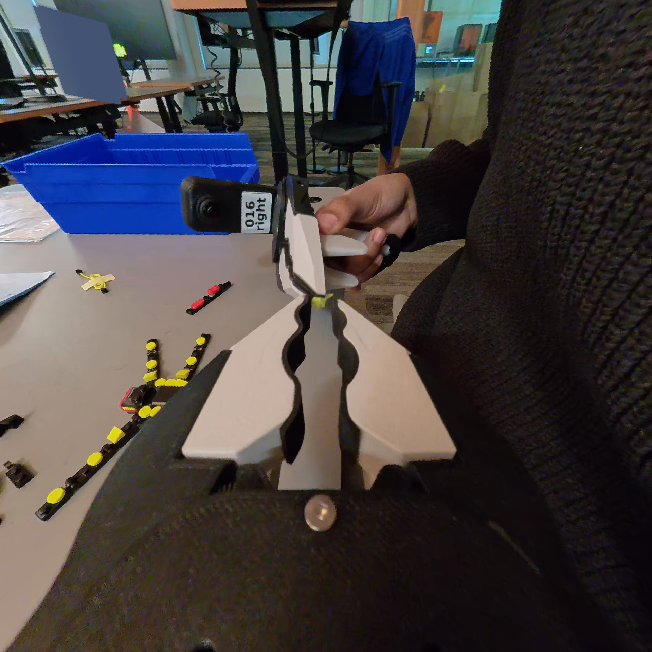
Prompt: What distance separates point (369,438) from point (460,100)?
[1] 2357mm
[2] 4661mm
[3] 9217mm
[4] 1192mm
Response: 2

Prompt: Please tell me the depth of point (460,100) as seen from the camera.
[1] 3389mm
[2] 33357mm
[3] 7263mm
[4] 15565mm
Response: 1

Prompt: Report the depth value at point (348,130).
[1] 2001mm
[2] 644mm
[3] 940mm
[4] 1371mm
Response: 1

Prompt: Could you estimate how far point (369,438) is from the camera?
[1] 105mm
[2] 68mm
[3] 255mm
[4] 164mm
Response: 2

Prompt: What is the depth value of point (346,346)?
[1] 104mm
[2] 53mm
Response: 1

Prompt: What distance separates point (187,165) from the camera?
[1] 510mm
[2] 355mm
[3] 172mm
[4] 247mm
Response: 2

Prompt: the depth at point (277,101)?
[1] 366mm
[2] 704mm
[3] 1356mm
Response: 3

